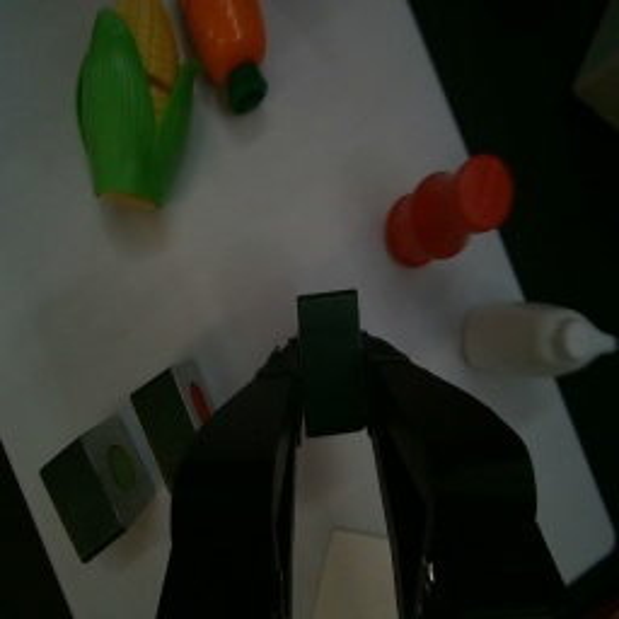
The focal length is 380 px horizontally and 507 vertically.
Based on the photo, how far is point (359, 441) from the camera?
0.669ft

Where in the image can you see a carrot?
[226,37]

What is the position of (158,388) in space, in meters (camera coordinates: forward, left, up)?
(0.161, 0.065, -0.026)

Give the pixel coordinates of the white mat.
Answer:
(315,172)

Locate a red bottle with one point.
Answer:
(453, 211)

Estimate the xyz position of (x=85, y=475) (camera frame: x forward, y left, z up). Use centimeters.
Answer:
(15.6, 9.4, -5.2)

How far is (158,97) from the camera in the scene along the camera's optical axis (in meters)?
0.175

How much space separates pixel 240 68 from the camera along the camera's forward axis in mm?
182

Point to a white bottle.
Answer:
(525, 342)

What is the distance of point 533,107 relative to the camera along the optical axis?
22.2 cm

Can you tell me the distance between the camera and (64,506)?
15.7 centimetres

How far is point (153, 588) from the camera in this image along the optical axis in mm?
191

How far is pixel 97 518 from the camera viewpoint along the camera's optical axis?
15.6 centimetres

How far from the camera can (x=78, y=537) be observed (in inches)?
6.17
